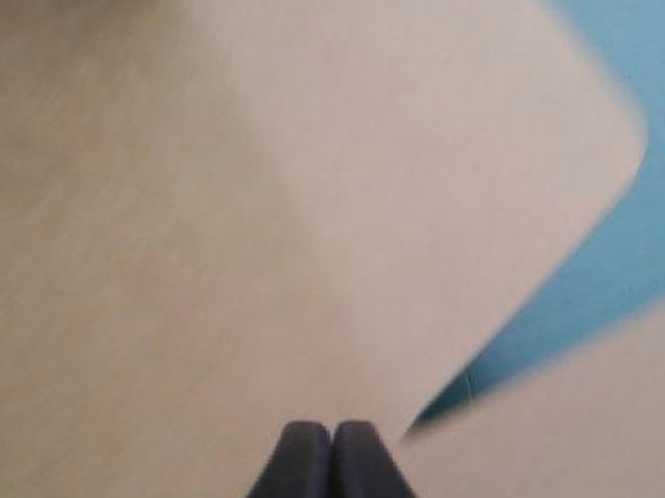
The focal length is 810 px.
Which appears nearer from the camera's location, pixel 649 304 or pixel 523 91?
pixel 649 304

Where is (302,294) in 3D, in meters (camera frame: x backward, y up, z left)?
(-0.302, -0.017, 0.011)

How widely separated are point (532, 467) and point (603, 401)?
3.9 centimetres

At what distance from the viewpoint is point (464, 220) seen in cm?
33.3

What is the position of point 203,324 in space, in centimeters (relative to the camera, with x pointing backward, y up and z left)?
(-29.0, -2.7, 4.6)

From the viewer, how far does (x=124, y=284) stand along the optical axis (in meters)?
0.296

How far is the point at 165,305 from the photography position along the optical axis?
293 millimetres

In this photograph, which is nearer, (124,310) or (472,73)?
(124,310)

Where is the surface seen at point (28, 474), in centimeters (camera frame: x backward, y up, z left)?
(-25.3, -7.0, 9.5)

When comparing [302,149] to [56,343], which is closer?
[56,343]

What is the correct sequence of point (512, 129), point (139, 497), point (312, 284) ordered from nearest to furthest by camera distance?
point (139, 497) → point (312, 284) → point (512, 129)

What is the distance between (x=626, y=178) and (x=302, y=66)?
0.152 m

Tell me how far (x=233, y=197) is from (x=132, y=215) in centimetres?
4.0

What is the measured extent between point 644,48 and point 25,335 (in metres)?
0.325

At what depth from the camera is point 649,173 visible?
36.0 centimetres

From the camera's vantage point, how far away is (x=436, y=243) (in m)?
0.324

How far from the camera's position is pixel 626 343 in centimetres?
30.2

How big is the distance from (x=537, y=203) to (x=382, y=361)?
0.346ft

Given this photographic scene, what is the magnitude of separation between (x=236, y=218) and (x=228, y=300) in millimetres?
39

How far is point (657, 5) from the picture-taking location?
0.443 meters

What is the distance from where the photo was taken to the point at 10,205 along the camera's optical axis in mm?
309

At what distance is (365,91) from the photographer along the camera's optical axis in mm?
375

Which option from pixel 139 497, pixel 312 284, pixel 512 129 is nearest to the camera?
pixel 139 497
